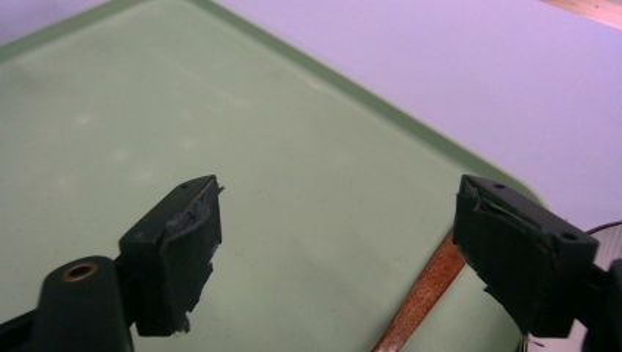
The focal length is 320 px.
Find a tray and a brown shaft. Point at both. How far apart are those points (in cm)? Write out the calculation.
Tray: pixel (159, 96), depth ≈ 22.9 cm
Brown shaft: pixel (443, 267), depth ≈ 16.2 cm
Offset in the image plane ≈ 20.6 cm
Depth offset = 22.9 - 16.2 = 6.7 cm
Straight-line distance = sqrt(offset in the image plane^2 + depth offset^2) = sqrt(20.6^2 + 6.7^2) = 21.7 cm
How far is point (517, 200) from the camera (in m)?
0.079
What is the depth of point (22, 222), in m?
0.175
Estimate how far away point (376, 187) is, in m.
0.192
